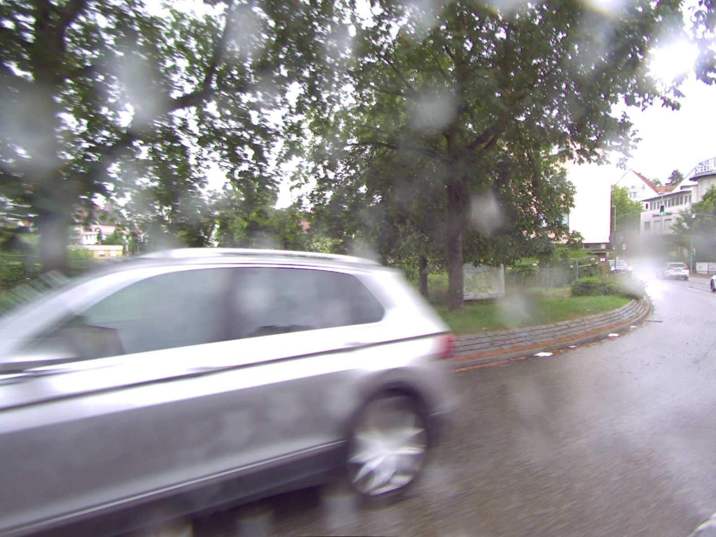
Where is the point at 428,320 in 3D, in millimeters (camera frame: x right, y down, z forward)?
(530, 377, 3332)

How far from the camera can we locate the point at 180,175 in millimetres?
11020

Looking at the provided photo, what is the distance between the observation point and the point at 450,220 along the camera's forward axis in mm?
11852

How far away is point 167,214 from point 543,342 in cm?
1031

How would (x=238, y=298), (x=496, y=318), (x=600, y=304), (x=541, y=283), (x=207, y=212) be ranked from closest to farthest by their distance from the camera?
(x=238, y=298), (x=496, y=318), (x=207, y=212), (x=600, y=304), (x=541, y=283)

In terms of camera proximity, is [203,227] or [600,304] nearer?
[203,227]

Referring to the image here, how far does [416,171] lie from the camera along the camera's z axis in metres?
10.9

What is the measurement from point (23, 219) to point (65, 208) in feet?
3.26

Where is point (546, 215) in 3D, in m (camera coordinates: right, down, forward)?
(6.11, -1.67, 14.46)

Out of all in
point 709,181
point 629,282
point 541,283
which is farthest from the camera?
point 709,181

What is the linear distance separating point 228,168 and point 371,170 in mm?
3354

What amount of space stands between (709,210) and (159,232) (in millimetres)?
69057

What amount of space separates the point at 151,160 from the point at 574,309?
39.9 ft

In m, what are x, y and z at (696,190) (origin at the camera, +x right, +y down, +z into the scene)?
(48.59, -10.70, 64.58)

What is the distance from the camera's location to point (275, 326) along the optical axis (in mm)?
2930

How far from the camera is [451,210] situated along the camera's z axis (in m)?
11.7

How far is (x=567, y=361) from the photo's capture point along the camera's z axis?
7.97 metres

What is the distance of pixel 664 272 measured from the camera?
38338 millimetres

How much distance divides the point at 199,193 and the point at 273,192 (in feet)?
6.63

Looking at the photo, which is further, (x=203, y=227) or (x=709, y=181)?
(x=709, y=181)

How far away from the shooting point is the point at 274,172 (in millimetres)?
12268

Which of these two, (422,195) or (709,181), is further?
(709,181)

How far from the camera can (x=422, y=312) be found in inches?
130
